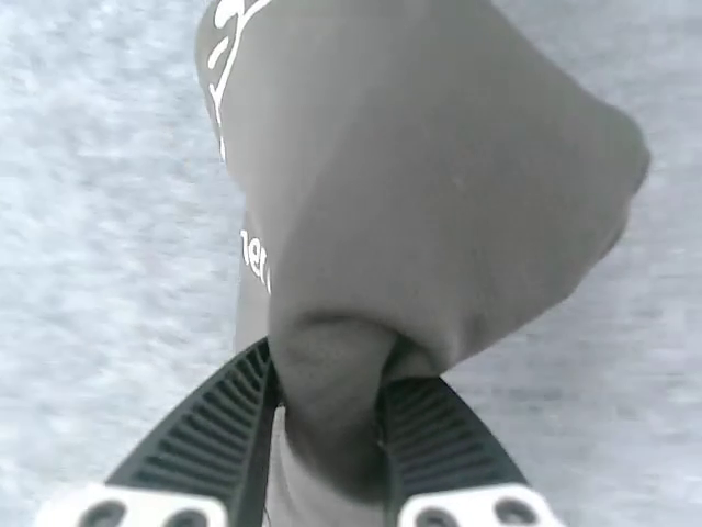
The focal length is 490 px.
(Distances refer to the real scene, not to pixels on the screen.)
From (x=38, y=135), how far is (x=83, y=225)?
0.046 meters

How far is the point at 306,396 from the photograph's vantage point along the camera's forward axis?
4.33 inches

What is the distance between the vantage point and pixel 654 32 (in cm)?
20.2

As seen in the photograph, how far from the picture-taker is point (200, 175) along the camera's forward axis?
0.752 feet

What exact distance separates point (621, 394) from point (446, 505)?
0.190 meters

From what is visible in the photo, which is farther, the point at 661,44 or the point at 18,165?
the point at 18,165

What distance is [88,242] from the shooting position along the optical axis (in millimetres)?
239

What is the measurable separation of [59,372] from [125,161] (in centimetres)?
11.3

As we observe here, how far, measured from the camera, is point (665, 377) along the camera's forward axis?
228mm

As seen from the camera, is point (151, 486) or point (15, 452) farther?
point (15, 452)

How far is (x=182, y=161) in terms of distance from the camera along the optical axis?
0.751 ft

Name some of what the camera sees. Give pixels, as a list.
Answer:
- dark shirt [418, 187]

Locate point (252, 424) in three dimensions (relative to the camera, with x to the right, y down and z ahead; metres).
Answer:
(-0.021, 0.031, 0.096)

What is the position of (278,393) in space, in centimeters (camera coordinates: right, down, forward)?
(-1.9, 3.0, 11.4)

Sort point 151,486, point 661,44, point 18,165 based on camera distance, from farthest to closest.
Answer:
point 18,165 → point 661,44 → point 151,486

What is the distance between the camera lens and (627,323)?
225 millimetres

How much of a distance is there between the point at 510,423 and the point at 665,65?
0.170 m

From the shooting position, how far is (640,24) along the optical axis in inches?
7.94
